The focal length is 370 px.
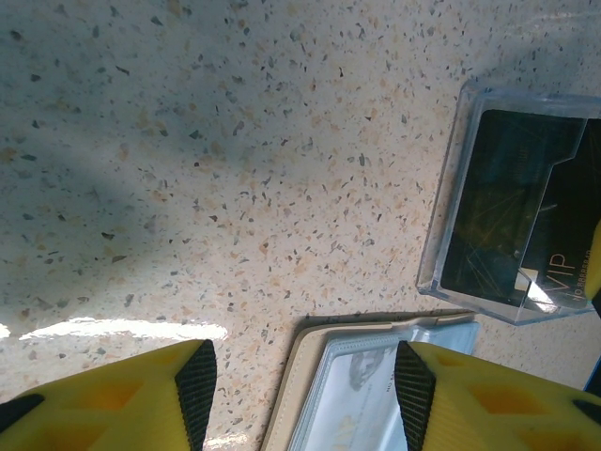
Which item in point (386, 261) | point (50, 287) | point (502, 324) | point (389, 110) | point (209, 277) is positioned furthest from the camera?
point (502, 324)

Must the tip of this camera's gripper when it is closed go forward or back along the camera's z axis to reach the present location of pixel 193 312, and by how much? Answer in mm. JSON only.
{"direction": "forward", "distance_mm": 31}

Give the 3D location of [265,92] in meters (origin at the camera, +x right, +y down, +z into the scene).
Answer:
(-0.011, -0.041, 0.114)

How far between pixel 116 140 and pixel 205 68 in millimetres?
31

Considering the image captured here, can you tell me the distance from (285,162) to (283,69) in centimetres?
3.0

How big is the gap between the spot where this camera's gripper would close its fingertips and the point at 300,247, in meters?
0.06

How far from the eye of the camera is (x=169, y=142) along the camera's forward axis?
0.337ft

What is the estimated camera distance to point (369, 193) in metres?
0.15

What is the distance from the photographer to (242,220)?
124 mm

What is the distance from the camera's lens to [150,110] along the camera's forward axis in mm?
98

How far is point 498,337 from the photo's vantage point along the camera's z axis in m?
0.28

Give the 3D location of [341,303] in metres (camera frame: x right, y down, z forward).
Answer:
(0.019, 0.036, 0.166)

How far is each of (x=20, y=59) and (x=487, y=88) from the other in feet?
0.60

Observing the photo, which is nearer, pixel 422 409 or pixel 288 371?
pixel 422 409

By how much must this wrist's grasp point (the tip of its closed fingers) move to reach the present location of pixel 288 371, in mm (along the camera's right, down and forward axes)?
(-6, 27, 61)

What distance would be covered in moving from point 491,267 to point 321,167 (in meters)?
0.10

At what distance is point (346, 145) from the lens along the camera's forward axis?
13.9 cm

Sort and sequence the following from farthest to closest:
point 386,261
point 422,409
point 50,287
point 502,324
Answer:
1. point 502,324
2. point 386,261
3. point 50,287
4. point 422,409

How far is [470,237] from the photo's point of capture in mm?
182

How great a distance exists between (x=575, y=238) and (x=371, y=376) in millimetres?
111

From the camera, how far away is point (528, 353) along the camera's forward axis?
336mm

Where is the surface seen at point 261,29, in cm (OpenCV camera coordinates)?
(-1.1, -5.8, 10.7)

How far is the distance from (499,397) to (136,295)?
0.323 feet

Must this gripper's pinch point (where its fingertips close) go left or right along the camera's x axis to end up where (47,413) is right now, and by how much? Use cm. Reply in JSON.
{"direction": "left", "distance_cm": 4.2}

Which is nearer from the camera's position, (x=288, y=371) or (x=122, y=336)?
(x=122, y=336)

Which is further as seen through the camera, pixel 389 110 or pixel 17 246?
pixel 389 110

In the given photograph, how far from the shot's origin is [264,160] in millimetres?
121
